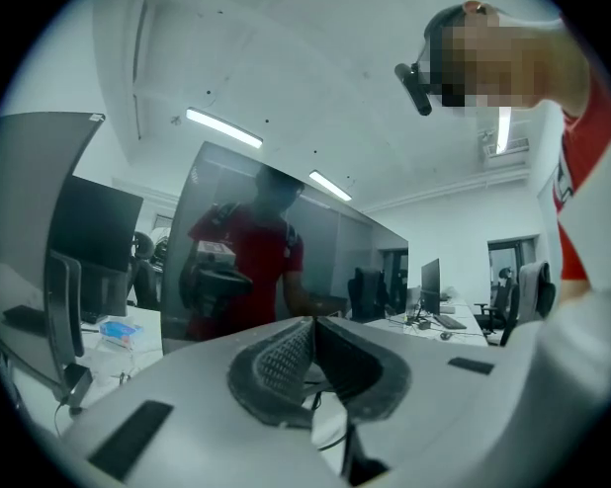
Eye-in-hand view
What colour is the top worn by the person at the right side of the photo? The person's top is red.
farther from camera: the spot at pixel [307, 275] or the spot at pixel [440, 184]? spot at pixel [440, 184]
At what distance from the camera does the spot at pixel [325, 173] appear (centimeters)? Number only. 329.0
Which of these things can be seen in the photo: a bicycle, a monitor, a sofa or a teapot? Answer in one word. Monitor
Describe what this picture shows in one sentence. A fisheye view from a gripper with dark textured fingers shows an office with desks, computer screens and chairs, with a person leaning in from the right wearing a device on their head.
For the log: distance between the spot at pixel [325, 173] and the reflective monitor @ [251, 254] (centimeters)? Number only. 357.3
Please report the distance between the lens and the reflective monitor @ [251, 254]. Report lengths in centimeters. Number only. 18.6
